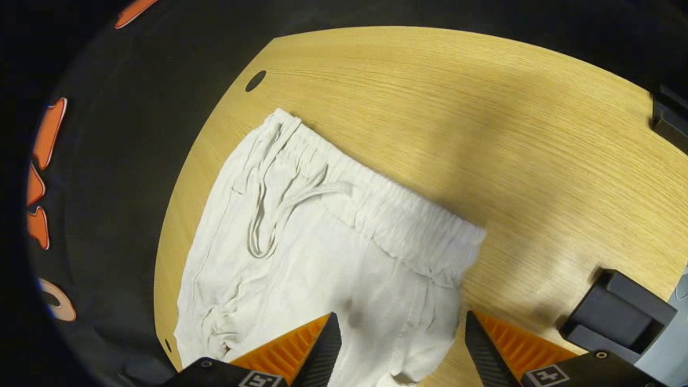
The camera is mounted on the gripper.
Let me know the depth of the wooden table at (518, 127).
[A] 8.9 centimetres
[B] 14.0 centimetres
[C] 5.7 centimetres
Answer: [B] 14.0 centimetres
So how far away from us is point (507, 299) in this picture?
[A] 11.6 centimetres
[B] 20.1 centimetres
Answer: [A] 11.6 centimetres
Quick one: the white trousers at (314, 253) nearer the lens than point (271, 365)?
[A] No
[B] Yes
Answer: [A] No
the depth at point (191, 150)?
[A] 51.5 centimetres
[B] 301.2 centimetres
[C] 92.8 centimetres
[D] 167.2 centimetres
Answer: [A] 51.5 centimetres
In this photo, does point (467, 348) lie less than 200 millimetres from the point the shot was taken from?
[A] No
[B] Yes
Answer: [B] Yes
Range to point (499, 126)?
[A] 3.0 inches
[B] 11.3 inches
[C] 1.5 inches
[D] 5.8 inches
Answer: [D] 5.8 inches
